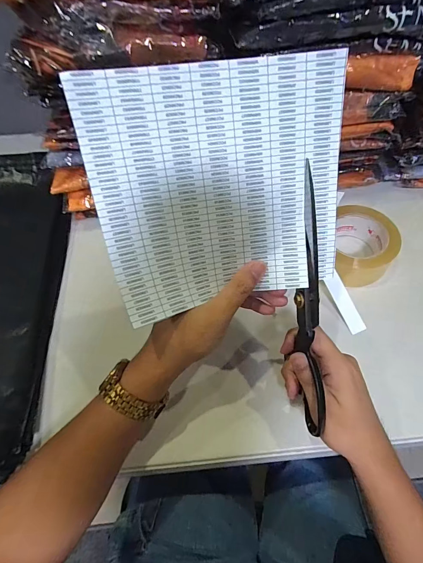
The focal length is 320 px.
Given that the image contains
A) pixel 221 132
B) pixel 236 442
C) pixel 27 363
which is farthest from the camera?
pixel 27 363

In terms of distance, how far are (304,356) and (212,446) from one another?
0.16 meters

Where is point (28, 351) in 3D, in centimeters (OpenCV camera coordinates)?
(-22.5, 8.6, 40.9)

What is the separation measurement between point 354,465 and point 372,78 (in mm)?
419

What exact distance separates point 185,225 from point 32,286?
0.970 ft

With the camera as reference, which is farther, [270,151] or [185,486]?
[185,486]

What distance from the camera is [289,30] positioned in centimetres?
33.2

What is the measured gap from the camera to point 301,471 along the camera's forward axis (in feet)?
1.67

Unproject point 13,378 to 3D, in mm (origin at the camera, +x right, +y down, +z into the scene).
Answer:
(-231, 114, 389)

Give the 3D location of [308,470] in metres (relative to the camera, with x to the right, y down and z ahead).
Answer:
(0.156, 0.301, 0.499)

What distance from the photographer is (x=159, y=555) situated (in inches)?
17.16

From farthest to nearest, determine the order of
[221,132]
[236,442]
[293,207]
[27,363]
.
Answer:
[27,363] → [236,442] → [293,207] → [221,132]

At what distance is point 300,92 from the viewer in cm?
23.1

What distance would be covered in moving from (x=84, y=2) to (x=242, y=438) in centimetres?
47.1

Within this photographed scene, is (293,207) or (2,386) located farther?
(2,386)

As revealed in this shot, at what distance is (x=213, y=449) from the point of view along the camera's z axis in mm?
357

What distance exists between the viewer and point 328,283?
0.42m

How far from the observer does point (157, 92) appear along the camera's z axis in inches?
8.68

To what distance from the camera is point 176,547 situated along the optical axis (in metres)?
0.44

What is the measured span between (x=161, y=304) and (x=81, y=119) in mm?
140

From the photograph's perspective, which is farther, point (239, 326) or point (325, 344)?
point (239, 326)

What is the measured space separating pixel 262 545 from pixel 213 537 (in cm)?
9.0

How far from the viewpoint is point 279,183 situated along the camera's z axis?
258 millimetres
